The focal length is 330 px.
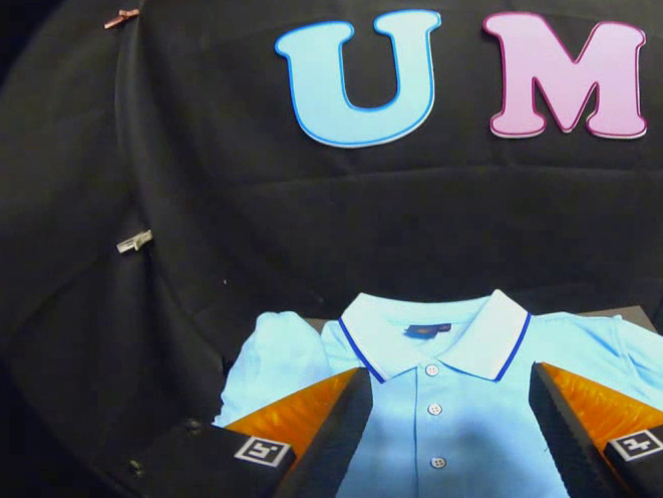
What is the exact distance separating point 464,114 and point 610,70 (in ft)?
1.113

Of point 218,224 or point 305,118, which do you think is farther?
point 218,224

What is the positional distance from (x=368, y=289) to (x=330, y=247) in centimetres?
15.1

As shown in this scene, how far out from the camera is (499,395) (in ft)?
0.577

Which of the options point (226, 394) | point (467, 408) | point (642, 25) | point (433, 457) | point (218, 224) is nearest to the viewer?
point (433, 457)

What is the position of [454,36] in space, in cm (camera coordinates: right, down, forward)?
(18.8, -45.8, 46.1)

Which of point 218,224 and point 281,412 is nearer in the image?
point 281,412

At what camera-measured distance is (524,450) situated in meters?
0.134

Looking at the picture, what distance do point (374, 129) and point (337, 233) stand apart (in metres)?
0.267

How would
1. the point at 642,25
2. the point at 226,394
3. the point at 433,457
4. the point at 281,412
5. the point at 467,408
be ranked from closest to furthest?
the point at 281,412
the point at 433,457
the point at 467,408
the point at 226,394
the point at 642,25

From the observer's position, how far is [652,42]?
28.9 cm

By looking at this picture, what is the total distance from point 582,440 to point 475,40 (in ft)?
2.205

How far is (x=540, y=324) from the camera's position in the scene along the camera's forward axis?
0.215 metres

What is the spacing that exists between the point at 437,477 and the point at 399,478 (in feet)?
0.074

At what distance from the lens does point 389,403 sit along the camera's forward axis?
0.654ft

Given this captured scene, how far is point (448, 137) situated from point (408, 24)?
0.901ft

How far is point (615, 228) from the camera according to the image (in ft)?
1.696

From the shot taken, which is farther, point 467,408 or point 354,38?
point 354,38

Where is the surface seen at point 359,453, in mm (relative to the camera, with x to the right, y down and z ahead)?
(3, 146, 170)

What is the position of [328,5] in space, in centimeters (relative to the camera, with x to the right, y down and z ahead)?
(-6.5, -52.7, 47.3)

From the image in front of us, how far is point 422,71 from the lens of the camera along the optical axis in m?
0.513

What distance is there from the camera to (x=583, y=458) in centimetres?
5.2

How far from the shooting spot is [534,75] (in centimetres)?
45.1
